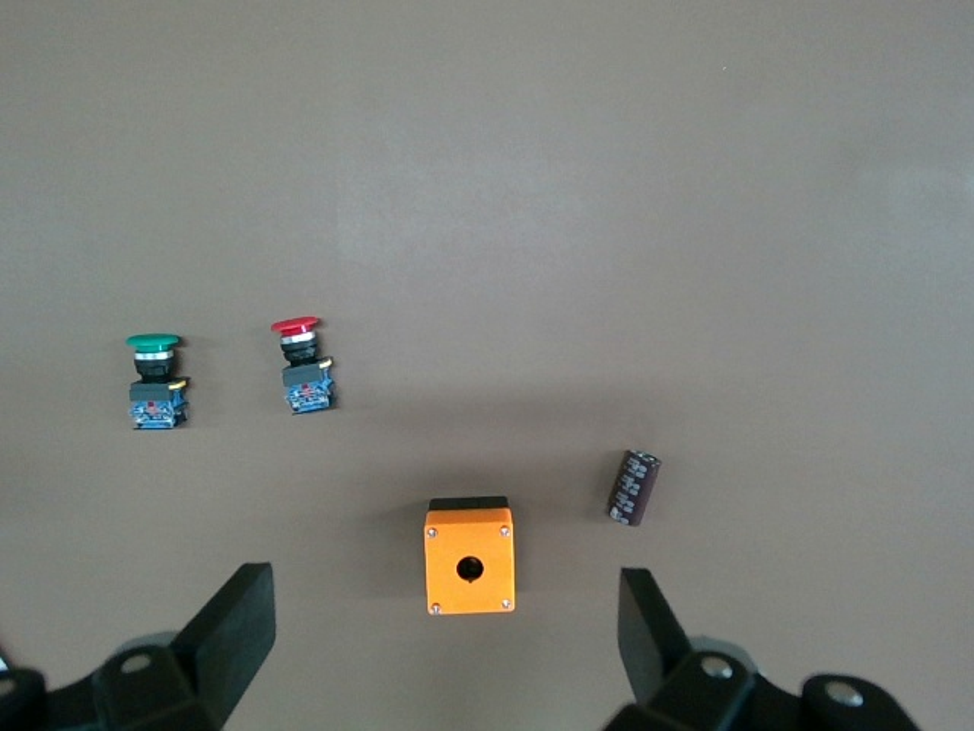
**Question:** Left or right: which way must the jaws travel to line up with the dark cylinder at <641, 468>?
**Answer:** Right, judging by the image.

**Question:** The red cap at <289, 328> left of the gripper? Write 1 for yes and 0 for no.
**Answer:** 1

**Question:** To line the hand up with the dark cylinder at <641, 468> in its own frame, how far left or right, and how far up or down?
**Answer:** It's 14.5 cm right and 6.8 cm down in the gripper's frame.

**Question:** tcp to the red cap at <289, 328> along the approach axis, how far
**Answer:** Approx. 32.6 cm.

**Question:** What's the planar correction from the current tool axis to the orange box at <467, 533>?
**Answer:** The in-plane displacement from the gripper axis to the orange box at <467, 533> amounts to 0.5 cm left and 11.0 cm down.

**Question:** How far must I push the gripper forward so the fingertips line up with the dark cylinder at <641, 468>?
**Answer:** 34.1 cm ahead.

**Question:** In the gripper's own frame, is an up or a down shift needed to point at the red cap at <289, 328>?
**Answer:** For pointing at the red cap at <289, 328>, the required vertical shift in the gripper frame is up.

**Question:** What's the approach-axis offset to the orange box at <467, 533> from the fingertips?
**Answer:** The orange box at <467, 533>: 30.3 cm.

